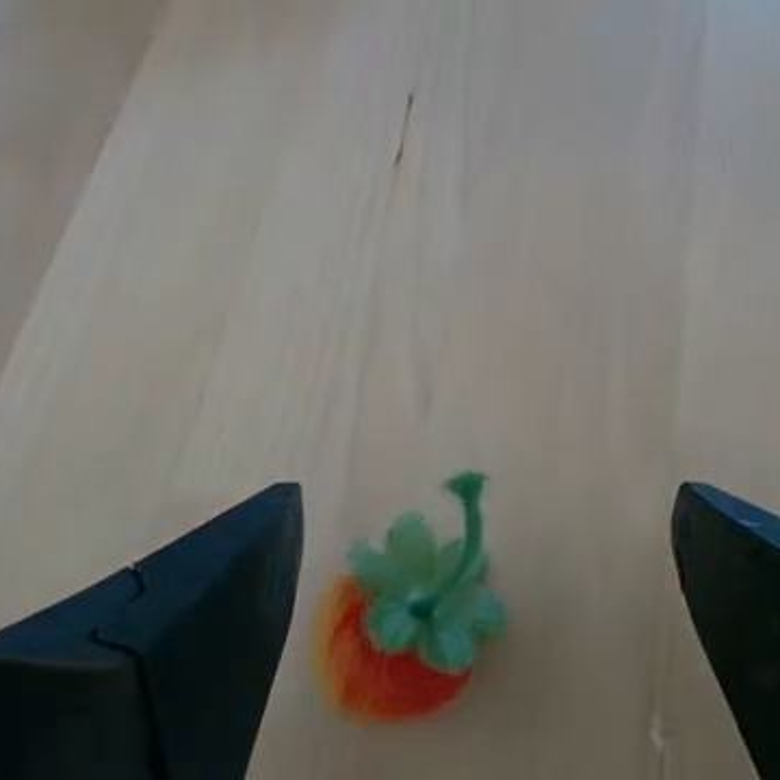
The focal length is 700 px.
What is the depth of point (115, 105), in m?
0.176
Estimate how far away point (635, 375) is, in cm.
13.7
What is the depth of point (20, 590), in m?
0.131
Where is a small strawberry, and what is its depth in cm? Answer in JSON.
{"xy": [410, 609], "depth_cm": 11.3}
